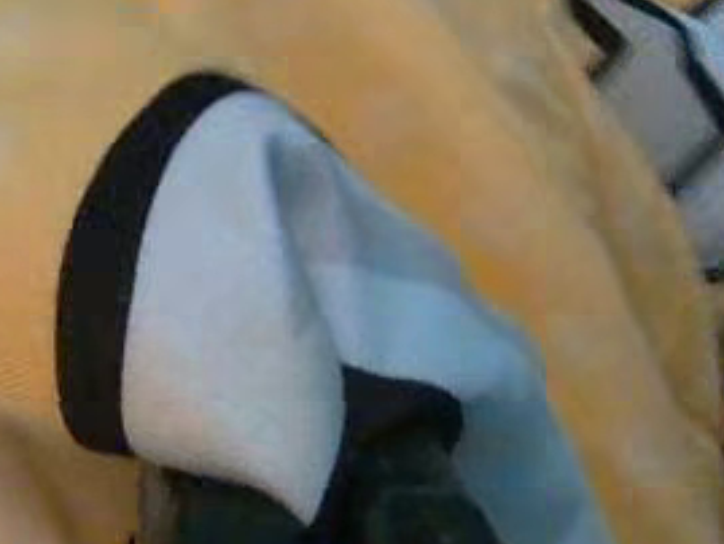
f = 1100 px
Between pixel (714, 117) and pixel (302, 289), the one lying at greater depth is pixel (714, 117).
Looking at pixel (666, 55) and the blanket @ (230, 289), the camera sits closer to the blanket @ (230, 289).
Of pixel (318, 68) and pixel (14, 133), the shallower in depth is pixel (14, 133).
Pixel (63, 418) sits 8.5 cm from the camera.
As the crow flies, pixel (302, 289) to the blanket @ (230, 289) is 0.6 cm.
